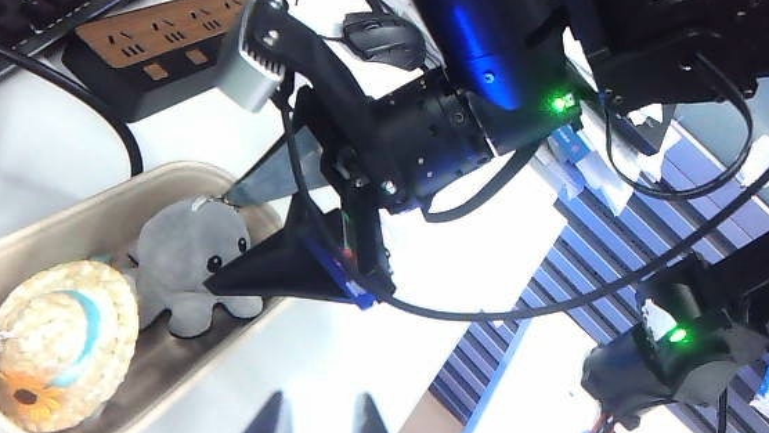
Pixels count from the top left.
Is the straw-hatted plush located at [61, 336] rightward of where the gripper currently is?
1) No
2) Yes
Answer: 1
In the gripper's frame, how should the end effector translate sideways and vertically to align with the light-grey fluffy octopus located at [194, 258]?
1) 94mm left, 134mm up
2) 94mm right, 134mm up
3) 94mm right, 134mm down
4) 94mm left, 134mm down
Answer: 4
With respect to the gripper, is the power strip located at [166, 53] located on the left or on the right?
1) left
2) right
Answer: 1
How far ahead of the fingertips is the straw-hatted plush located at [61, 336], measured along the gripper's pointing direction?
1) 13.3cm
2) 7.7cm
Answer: 1
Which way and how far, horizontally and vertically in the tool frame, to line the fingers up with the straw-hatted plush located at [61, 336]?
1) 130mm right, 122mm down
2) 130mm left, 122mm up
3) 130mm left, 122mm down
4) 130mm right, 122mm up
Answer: 3
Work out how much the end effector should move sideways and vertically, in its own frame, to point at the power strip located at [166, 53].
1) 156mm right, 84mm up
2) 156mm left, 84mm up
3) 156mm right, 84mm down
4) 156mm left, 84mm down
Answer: 4
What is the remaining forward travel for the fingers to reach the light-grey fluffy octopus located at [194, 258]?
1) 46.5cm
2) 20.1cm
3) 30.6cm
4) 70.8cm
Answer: 2
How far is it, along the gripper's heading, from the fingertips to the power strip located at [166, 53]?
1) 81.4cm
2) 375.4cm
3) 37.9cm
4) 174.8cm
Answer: 3
